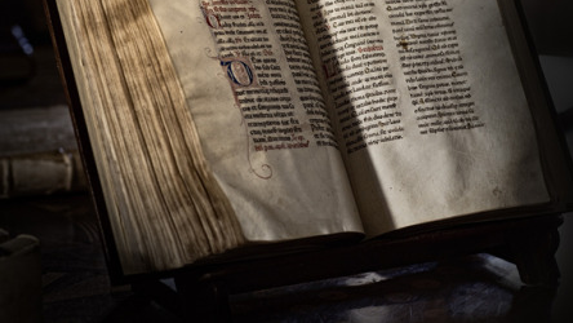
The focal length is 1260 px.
How much is the distance from the point at (377, 186) to the open book at pixel (306, 87)?
Options: 0.04 m | 0.12 m | 0.07 m | 0.21 m
0.12 m
Does the point at (350, 228) lie beyond 0.5 m of the camera?
Options: No | Yes
Yes
How far does the open book lie from the point of view of this shot?
Options: 1.20 m | 2.34 m
1.20 m
how far the point at (350, 228) from the vellum page at pixel (417, 71)
Options: 0.08 m | 0.39 m | 0.18 m
0.18 m
